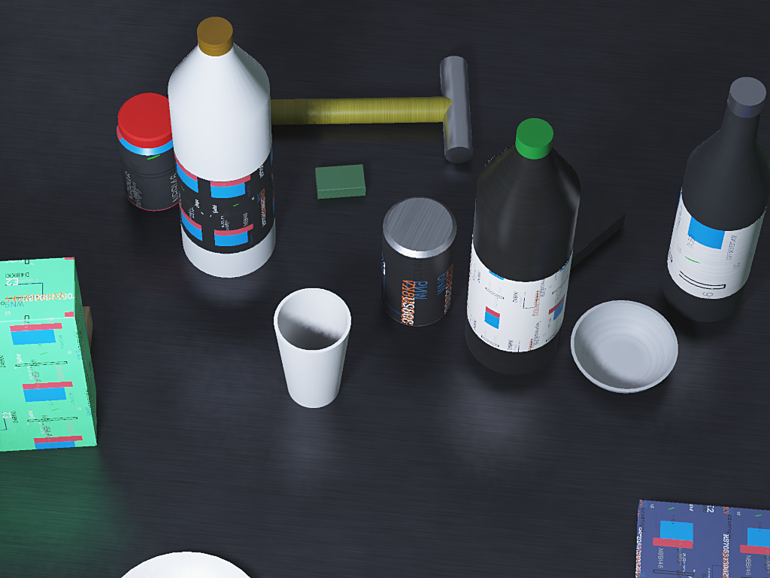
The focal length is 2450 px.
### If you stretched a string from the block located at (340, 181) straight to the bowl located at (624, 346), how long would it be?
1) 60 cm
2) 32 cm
2

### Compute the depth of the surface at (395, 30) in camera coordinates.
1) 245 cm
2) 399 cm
1

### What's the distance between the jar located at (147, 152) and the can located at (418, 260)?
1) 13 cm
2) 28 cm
2

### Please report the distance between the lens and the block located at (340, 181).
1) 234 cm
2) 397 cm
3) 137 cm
1

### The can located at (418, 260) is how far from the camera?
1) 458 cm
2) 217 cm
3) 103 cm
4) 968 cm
2

